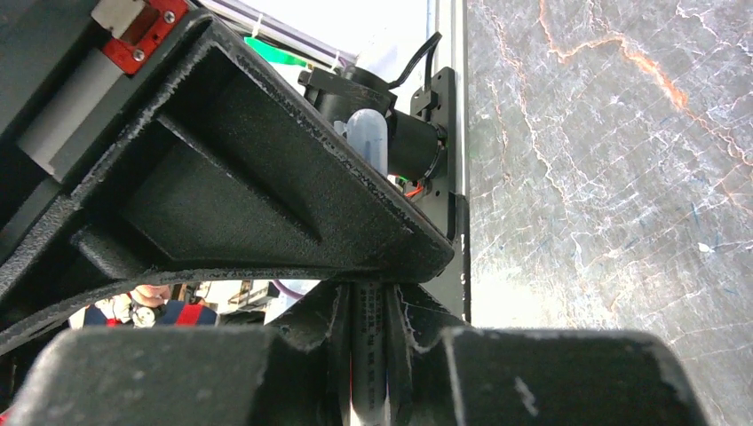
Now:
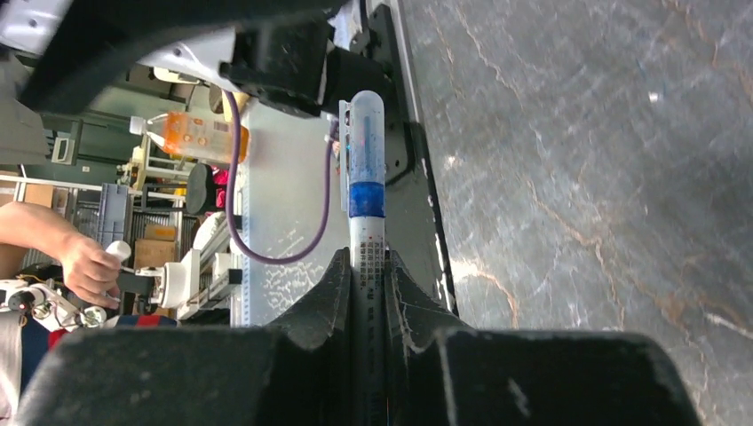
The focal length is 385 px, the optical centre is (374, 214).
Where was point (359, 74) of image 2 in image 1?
[414, 138]
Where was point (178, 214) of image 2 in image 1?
hidden
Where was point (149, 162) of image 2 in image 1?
hidden
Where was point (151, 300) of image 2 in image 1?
[196, 293]
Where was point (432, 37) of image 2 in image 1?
[491, 114]
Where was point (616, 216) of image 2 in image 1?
hidden
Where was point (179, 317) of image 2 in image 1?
[219, 311]
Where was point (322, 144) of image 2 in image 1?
hidden
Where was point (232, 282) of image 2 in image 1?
[270, 295]
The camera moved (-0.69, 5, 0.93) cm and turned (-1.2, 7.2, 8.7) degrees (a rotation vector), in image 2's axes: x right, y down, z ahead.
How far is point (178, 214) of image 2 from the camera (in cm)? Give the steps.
Same point in image 1: hidden, so can't triangulate
Depth ≈ 340.7 cm
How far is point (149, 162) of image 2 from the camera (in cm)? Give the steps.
Same point in image 1: hidden, so can't triangulate
Depth ≈ 359.2 cm
